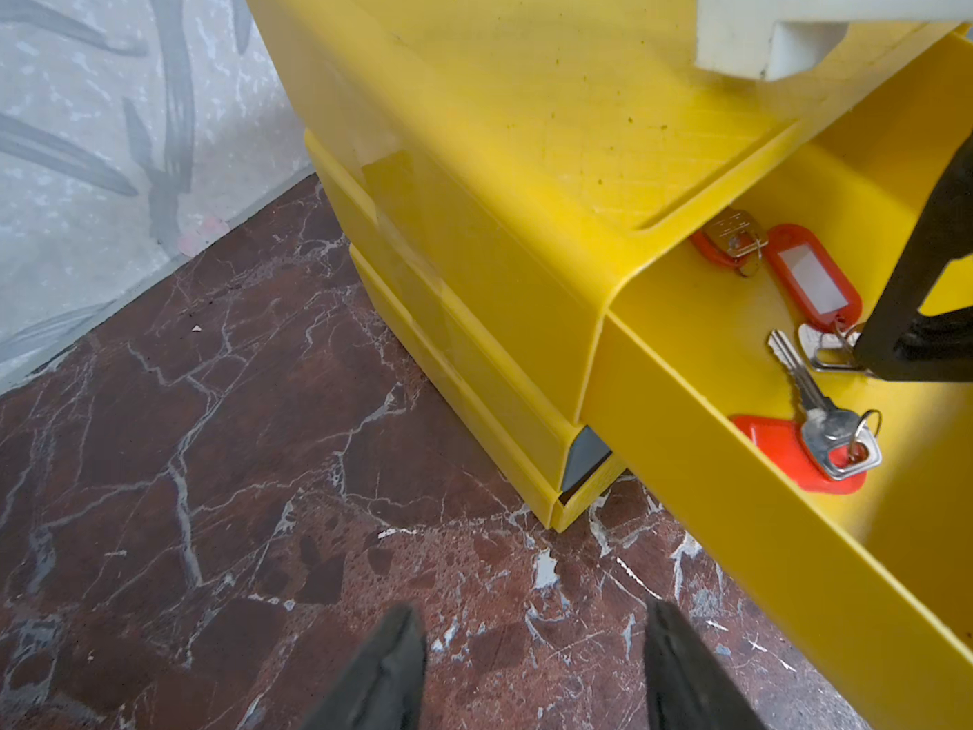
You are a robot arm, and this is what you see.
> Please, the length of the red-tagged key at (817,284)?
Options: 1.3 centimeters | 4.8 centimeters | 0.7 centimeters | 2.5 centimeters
4.8 centimeters
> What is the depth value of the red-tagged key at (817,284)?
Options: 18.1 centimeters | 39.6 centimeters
18.1 centimeters
